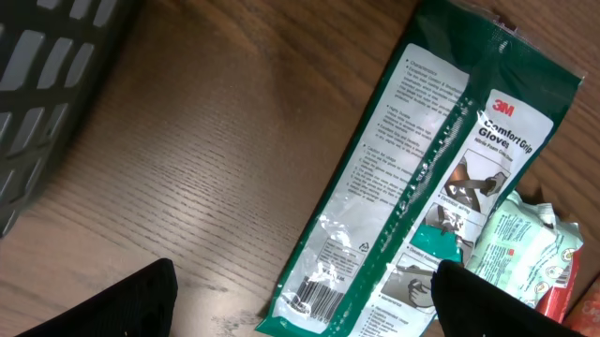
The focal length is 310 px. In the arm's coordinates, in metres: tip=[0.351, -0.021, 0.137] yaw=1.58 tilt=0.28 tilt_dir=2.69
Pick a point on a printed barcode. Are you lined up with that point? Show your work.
Printed barcode: pixel (317, 300)
Going straight down, the gripper lands at: (277, 174)
Offset right in the image ≈ 0.031 m
Offset up in the image ≈ -0.104 m
Image right, in the arm's axes = (cos(yaw), sin(yaw)) = (cos(1.58), sin(1.58)) = (-0.009, 1.000)
Image up, in the arm's axes = (-sin(yaw), cos(yaw)) = (-1.000, -0.009)
Move = offset right × image right + offset up × image up = 0.031 × (-0.009, 1.000) + (-0.104) × (-1.000, -0.009) = (0.104, 0.032) m
Goal = tip + move = (0.351, -0.021) + (0.104, 0.032) = (0.455, 0.011) m
Distance to move = √(0.104² + 0.032²) = 0.109 m
Lined up (within 0.02 m)? 0.109 ≥ 0.02, so no
